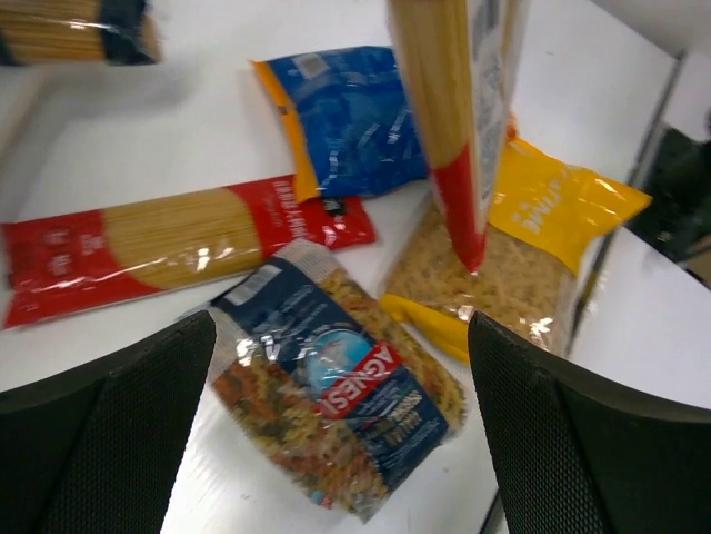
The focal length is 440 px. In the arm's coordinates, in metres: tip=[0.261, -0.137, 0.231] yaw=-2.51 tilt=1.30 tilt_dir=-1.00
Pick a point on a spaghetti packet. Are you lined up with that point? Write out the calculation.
Spaghetti packet: pixel (84, 260)
Where the gripper would land if it went straight down: (297, 390)
Error right in the image ≈ -0.161 m
Error up in the image ≈ 0.089 m
Image right, in the arm's axes = (cos(yaw), sin(yaw)) = (cos(-2.51), sin(-2.51)) = (-0.807, -0.590)
Image up, in the arm's axes = (-sin(yaw), cos(yaw)) = (0.590, -0.807)
Move = error right * image right + error up * image up = -0.161 * (-0.807, -0.590) + 0.089 * (0.590, -0.807) = (0.182, 0.023) m
Target = tip + move = (0.261, -0.137) + (0.182, 0.023) = (0.443, -0.114) m
Length of the move = sqrt(0.182^2 + 0.023^2) = 0.183 m
Lined up (within 0.02 m)? 0.183 >= 0.02, so no
